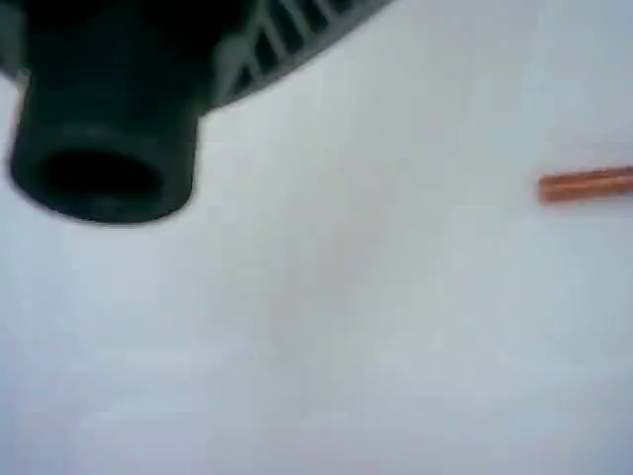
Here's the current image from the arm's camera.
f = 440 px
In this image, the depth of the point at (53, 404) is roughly 26.9 centimetres.
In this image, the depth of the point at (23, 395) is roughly 26.9 centimetres.
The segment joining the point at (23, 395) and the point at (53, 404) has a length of 2.0 centimetres.
